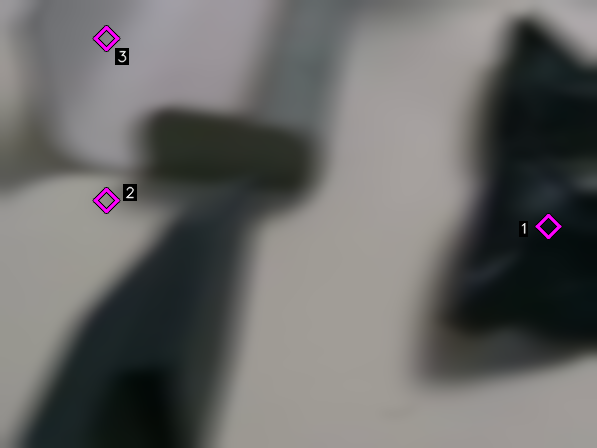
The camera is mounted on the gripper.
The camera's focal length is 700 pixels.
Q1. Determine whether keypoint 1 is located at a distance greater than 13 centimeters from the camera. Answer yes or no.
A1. Yes

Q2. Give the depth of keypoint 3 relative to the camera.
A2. About 27.1 centimeters

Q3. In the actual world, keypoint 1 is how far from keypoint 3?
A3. About 17.7 centimeters

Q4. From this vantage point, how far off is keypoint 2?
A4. About 24.2 centimeters

